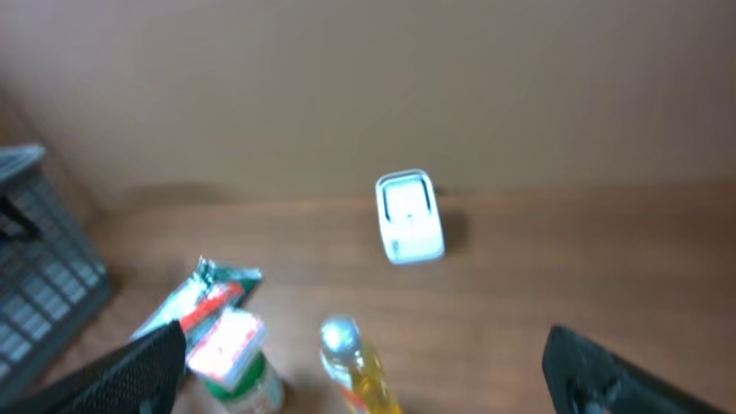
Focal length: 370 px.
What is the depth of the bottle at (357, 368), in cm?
31.8
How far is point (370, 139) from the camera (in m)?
0.677
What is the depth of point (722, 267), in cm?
45.2
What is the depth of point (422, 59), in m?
0.563
